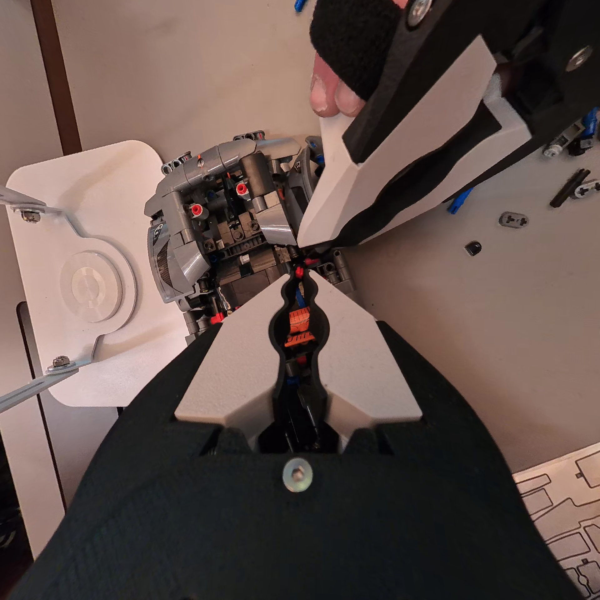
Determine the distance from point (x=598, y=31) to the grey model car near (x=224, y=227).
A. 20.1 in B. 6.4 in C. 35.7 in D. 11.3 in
B
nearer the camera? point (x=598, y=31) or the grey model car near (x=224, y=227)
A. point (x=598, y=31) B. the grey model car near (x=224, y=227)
A
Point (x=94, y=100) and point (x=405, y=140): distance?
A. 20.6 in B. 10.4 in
B
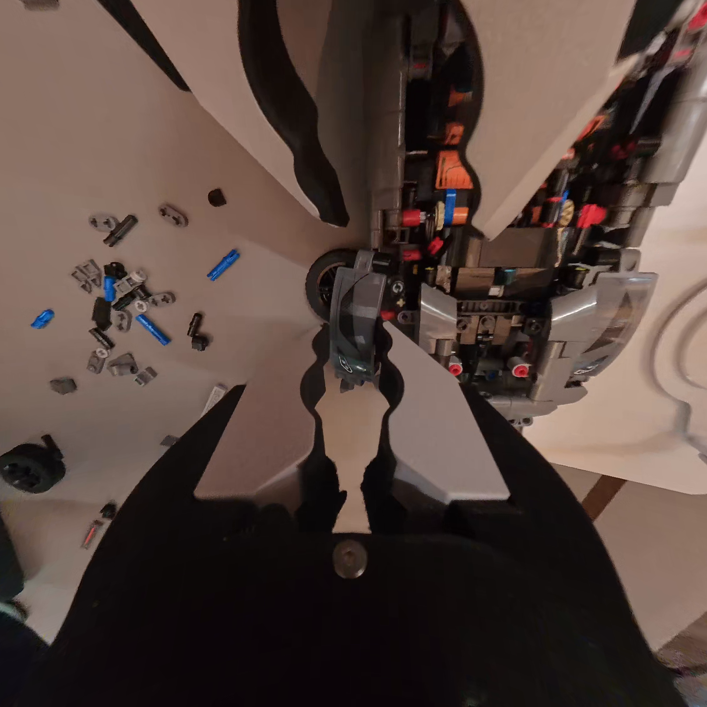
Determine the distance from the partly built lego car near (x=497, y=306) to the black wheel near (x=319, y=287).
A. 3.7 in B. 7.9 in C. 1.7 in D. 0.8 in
A
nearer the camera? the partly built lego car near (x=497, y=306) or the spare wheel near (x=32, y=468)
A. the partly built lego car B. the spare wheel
A
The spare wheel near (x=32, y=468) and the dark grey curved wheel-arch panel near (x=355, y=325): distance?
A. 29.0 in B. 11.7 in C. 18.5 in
B
